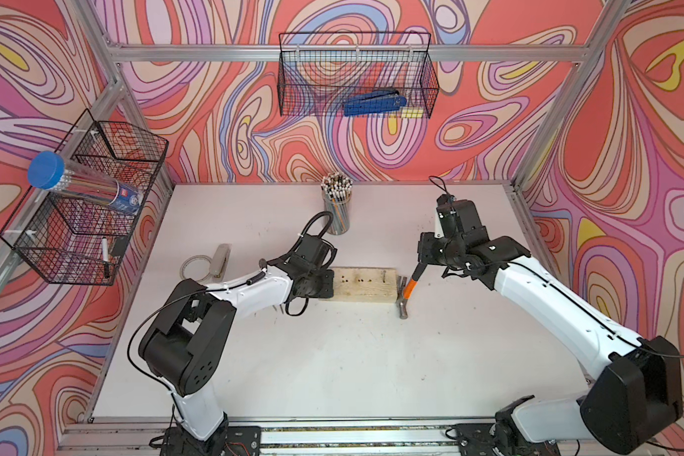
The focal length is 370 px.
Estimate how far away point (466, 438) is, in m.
0.751
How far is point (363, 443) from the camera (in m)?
0.765
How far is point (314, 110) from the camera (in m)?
1.066
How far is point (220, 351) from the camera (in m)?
0.503
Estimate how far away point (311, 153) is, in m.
1.180
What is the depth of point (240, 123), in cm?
109.4
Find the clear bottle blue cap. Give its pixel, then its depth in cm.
(48, 169), 63.0 cm
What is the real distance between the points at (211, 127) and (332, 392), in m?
0.805
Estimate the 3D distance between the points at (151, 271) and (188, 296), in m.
0.611
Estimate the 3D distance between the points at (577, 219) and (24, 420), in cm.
131.6
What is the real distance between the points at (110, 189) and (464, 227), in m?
0.688
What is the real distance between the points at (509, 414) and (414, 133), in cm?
78.1
